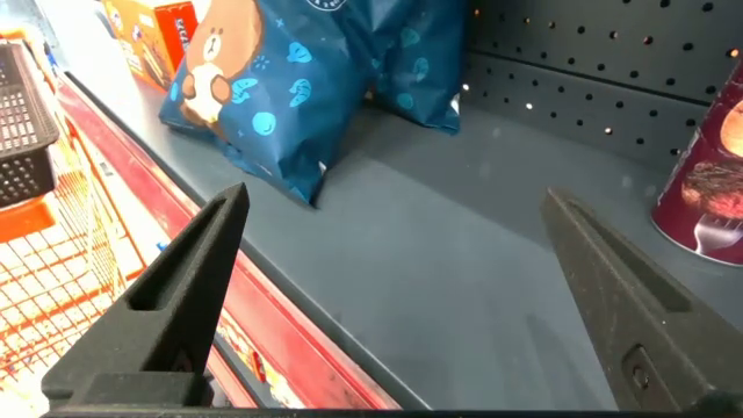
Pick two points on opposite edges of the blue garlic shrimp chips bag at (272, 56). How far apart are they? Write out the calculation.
Physical size ≈ 13.5 cm
Edges: (203, 21), (360, 102)
Size in pixels = sqrt((360 - 203)^2 + (102 - 21)^2) = 177 px
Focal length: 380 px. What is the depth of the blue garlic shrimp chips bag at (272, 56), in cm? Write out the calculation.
Depth = focal length * physical size / size in pixels = 380 * 13.5 / 177 = 29.0 cm
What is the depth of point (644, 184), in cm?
33.7
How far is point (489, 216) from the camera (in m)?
0.30
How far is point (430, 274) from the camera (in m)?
0.25
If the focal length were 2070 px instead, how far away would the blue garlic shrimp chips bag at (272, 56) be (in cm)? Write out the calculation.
Depth = focal length * physical size / size in pixels = 2070 * 13.5 / 177 = 157.9 cm
